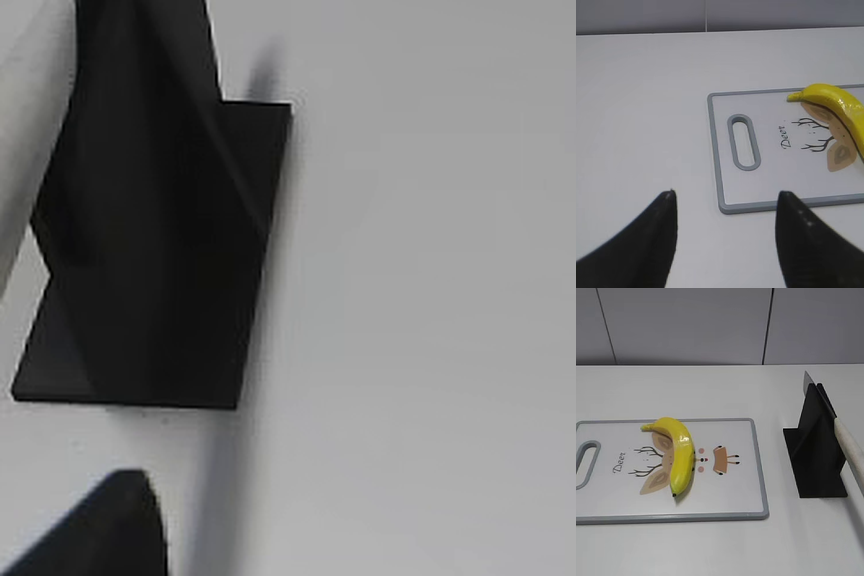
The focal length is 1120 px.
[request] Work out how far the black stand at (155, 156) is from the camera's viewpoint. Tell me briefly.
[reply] Its depth is about 37 cm.
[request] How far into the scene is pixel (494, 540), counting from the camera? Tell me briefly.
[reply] I'd estimate 35 cm.
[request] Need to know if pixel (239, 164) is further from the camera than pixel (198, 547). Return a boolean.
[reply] True
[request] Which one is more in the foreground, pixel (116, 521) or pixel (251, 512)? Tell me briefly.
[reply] That's pixel (116, 521).
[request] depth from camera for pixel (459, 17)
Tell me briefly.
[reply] Approximately 51 cm.
